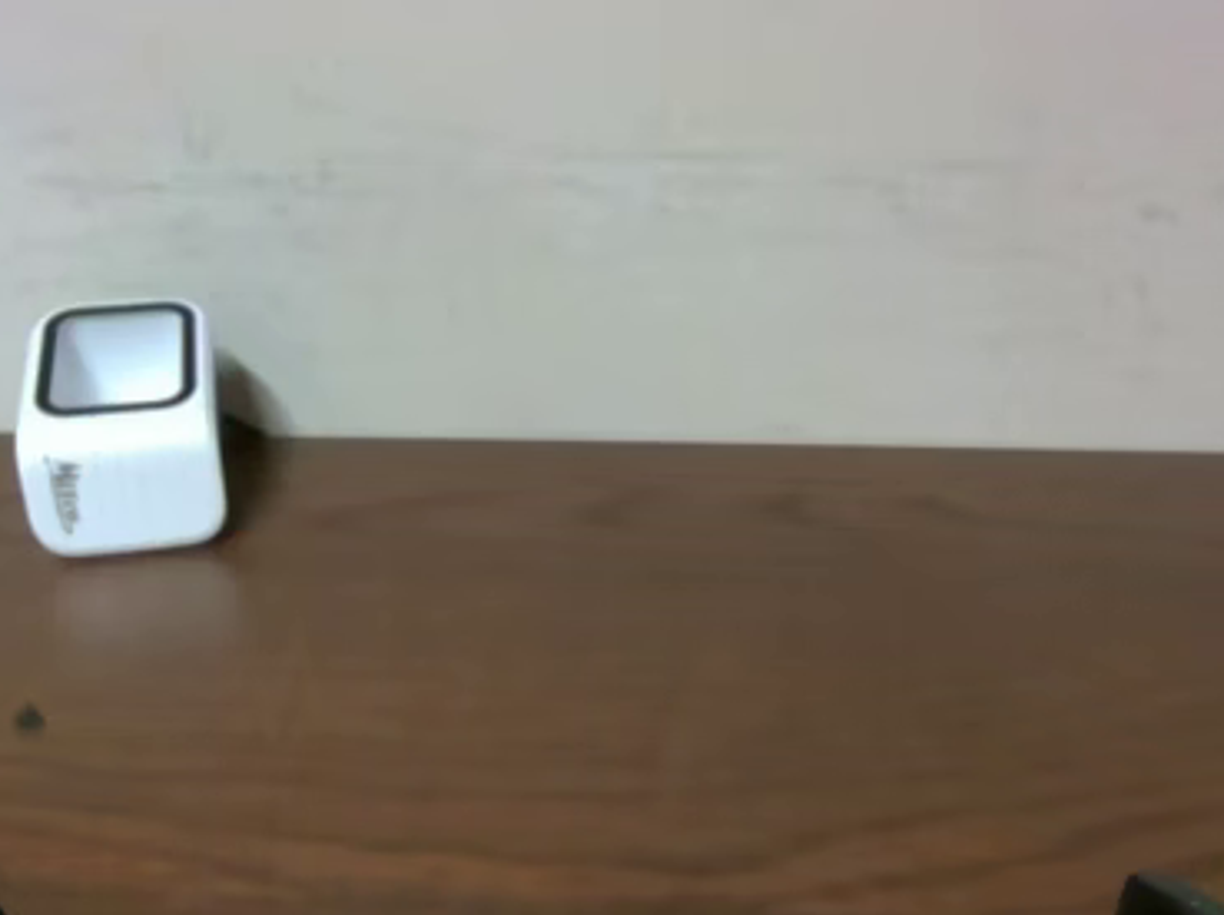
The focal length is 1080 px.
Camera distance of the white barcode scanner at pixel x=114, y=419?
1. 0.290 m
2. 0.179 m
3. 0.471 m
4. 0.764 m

3

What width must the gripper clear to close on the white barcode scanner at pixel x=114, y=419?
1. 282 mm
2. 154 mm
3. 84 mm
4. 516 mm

3

